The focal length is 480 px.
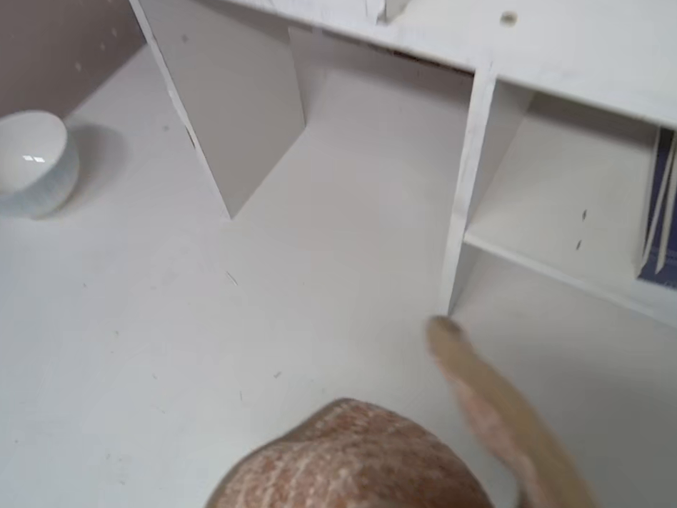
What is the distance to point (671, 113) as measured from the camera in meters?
0.205

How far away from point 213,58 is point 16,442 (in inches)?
13.44

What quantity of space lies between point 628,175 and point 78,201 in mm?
525

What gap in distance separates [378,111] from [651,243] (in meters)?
0.353

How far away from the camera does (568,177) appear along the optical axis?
0.348 meters

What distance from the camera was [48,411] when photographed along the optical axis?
40.5cm

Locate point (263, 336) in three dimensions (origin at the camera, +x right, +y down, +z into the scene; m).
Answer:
(-0.068, 0.071, 0.431)

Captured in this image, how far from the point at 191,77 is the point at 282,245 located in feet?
0.548

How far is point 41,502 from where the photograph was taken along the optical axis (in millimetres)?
365

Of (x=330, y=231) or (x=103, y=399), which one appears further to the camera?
(x=330, y=231)

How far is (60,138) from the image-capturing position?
1.777ft

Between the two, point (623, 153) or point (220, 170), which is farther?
point (220, 170)

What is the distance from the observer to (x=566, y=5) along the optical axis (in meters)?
0.238

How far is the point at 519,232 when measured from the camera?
32.6cm

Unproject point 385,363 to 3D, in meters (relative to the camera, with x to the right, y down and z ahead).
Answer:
(0.041, 0.089, 0.411)

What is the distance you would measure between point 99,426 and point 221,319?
13.1cm

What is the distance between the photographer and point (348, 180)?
0.526 meters

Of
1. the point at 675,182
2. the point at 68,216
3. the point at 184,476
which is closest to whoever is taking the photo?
the point at 675,182

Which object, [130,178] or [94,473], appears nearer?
[94,473]

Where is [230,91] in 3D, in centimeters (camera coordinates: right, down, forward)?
(-9.6, -13.2, 43.3)

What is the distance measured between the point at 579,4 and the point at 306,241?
0.305 meters

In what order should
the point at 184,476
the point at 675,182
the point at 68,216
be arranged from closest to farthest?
the point at 675,182
the point at 184,476
the point at 68,216

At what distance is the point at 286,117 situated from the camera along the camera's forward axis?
0.528 metres
